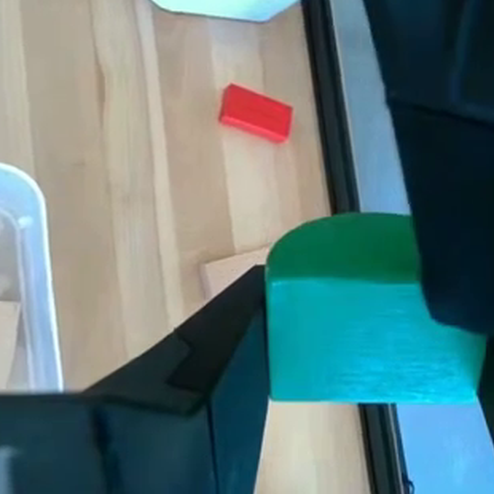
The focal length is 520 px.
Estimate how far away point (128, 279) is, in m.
0.377
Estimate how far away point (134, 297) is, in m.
0.377
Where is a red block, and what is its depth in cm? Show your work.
Position in the image: (255, 113)
Endpoints: (222, 101), (291, 125)
Apparent size = √((291 − 222)² + (125 − 101)²) = 73 px
True size ≈ 6.3 cm
Depth = focal length × true size / apparent size = 520 × 6.3 / 73 = 44.9 cm
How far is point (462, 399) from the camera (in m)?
0.096
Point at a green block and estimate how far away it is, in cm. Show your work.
Position in the image: (362, 351)
Endpoints: (375, 214), (375, 402)
Apparent size = 402 − 214 = 188 px
True size ≈ 3.5 cm
Depth = focal length × true size / apparent size = 520 × 3.5 / 188 = 9.7 cm
